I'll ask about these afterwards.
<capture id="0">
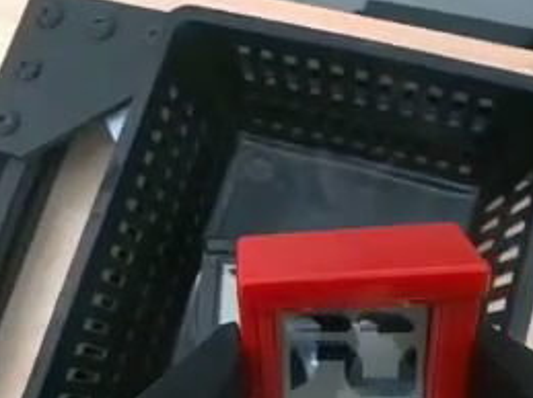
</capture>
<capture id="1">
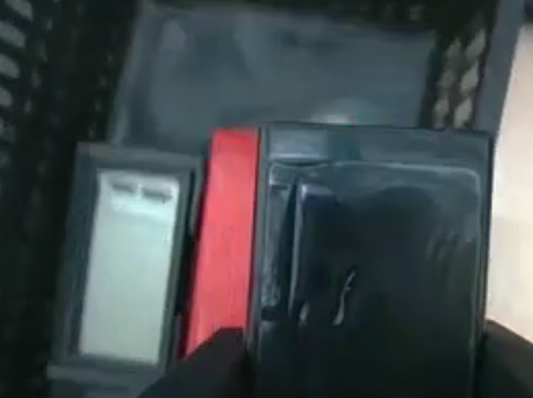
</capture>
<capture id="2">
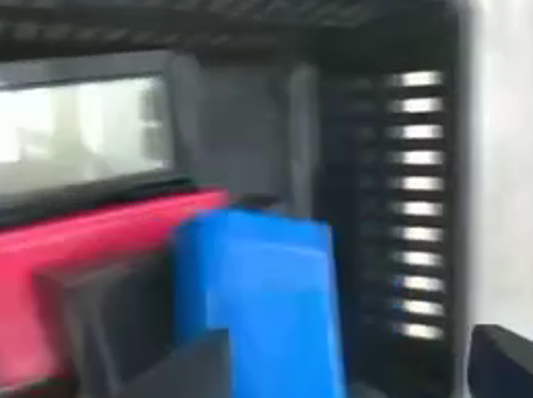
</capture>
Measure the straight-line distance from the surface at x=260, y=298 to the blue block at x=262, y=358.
1.2 centimetres
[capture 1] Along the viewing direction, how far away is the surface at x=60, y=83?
17.2 centimetres
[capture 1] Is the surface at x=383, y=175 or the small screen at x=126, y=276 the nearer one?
the surface at x=383, y=175
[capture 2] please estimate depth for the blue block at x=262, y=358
13.2 centimetres
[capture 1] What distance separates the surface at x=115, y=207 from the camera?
17.6 centimetres
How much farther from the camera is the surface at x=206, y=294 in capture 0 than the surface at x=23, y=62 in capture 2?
6.3 centimetres
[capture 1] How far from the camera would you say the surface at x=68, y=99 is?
17.5 centimetres
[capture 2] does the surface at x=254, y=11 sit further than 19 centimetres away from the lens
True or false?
false
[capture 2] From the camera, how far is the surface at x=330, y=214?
20.7 centimetres
